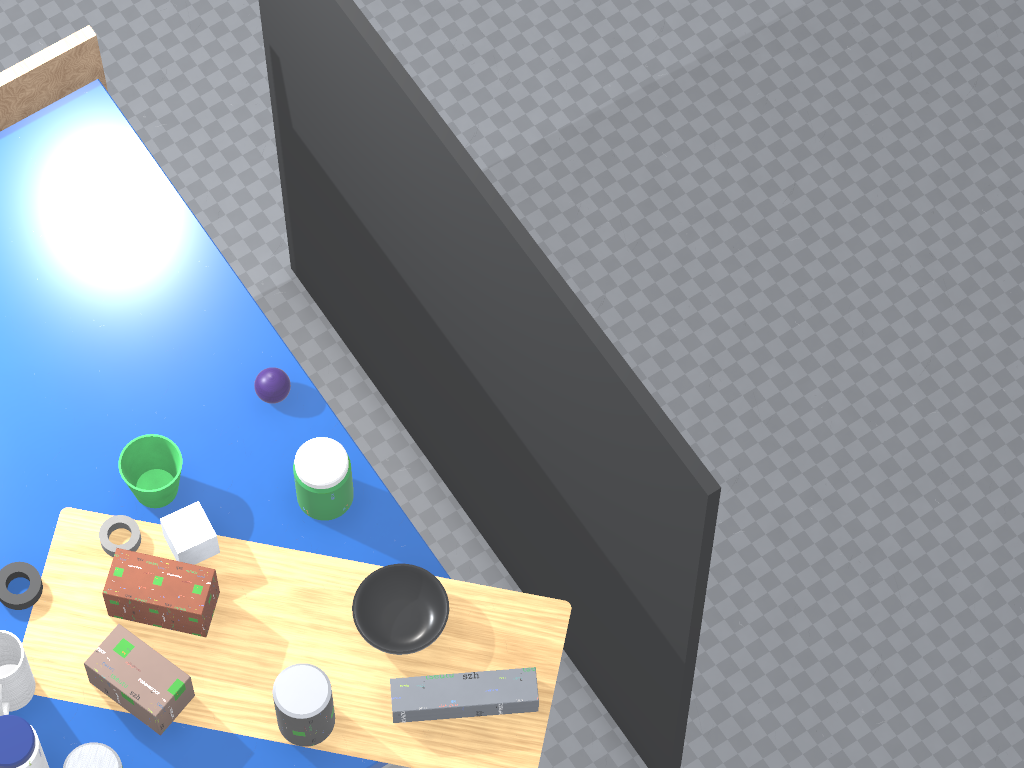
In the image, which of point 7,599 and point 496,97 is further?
point 496,97

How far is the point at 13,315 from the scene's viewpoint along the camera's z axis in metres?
4.438

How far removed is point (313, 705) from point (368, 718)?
130 millimetres

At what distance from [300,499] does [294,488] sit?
0.175 ft

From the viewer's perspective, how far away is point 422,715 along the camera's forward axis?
4.160 metres

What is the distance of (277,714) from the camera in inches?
161.77

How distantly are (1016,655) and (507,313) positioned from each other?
3.959ft

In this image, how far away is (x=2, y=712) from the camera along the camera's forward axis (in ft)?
13.445

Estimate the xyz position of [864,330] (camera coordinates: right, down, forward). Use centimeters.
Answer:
(58.6, -8.9, 541.3)

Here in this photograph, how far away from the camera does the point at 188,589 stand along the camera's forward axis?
417.5cm

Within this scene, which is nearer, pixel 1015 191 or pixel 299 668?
pixel 299 668

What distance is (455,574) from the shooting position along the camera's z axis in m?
5.214

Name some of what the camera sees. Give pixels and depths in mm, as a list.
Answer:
- box (161, 592): 4173 mm

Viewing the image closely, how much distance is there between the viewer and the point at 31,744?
4007 mm

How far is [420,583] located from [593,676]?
2.902 feet

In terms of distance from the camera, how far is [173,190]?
14.851ft

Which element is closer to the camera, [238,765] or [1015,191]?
[238,765]

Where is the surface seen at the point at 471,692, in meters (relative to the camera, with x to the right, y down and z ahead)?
(-0.052, 0.394, 4.152)
